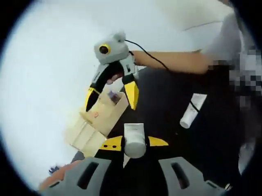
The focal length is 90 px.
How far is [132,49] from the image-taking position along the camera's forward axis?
24.96 inches

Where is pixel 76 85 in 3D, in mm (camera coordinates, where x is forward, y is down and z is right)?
(467, -83, -361)

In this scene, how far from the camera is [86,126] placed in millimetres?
301

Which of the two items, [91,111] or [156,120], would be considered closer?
[156,120]

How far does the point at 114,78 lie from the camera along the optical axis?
0.711ft

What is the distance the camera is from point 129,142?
94 millimetres

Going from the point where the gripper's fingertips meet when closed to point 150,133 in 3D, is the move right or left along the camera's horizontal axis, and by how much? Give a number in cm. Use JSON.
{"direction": "right", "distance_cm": 5.3}

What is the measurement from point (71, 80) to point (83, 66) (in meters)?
0.12

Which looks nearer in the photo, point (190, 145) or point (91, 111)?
point (190, 145)

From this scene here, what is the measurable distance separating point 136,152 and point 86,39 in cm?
75.5

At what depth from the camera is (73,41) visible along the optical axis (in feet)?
1.39

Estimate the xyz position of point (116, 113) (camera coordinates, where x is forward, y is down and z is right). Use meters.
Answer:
(0.390, 0.068, -0.073)

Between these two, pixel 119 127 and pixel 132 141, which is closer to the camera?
pixel 132 141

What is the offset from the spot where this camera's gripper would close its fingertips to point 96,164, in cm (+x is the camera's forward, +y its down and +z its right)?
(-7.6, 0.1, -2.6)

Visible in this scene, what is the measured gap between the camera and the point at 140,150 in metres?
0.09

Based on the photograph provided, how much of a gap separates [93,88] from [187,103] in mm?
251

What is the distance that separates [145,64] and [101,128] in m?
0.30

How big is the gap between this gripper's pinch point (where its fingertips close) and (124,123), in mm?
228

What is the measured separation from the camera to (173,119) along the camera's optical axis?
0.691ft

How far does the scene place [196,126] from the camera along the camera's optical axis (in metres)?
0.15

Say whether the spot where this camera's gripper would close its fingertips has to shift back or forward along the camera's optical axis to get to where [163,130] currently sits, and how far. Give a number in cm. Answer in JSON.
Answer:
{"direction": "forward", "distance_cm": 8.4}

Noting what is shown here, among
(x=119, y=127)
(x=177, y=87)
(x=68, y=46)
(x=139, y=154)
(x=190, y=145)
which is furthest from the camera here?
(x=68, y=46)

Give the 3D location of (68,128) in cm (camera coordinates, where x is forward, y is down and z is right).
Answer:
(41.1, 19.5, -40.5)

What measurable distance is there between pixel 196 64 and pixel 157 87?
7.84 inches

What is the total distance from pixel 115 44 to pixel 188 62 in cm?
21.9

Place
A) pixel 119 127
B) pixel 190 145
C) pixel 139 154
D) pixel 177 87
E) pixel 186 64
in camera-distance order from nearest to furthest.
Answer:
1. pixel 139 154
2. pixel 190 145
3. pixel 186 64
4. pixel 177 87
5. pixel 119 127

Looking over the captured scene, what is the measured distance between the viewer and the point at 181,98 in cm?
23.9
